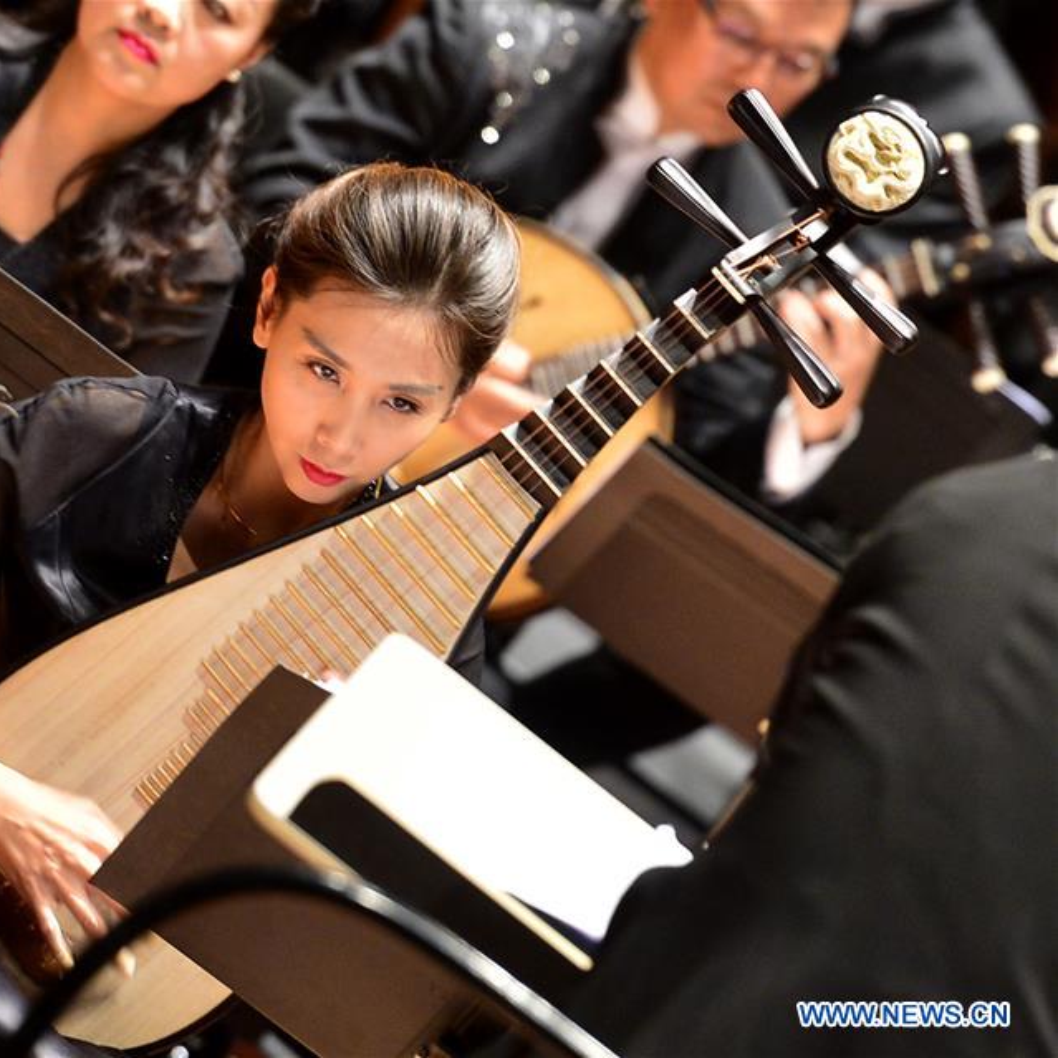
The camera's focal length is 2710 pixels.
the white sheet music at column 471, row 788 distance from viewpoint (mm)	1610
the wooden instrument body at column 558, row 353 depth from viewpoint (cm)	251.4
